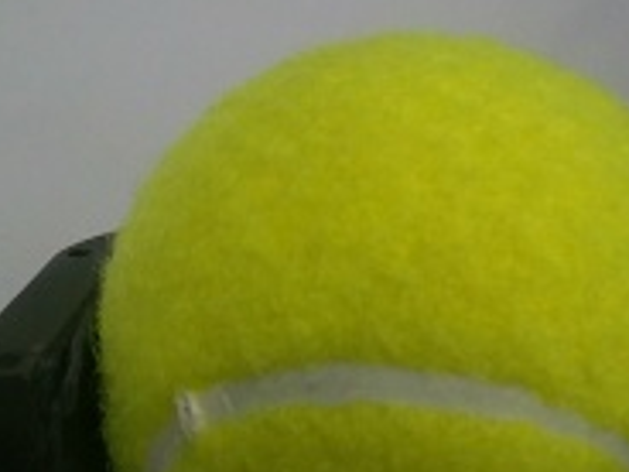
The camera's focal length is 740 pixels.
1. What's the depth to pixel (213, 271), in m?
About 0.05 m from the camera.
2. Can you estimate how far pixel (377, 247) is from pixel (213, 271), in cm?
Just about 1 cm.
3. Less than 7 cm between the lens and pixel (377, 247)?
yes
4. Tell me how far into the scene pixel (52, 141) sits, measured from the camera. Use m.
The camera is 0.21 m from pixel (52, 141).
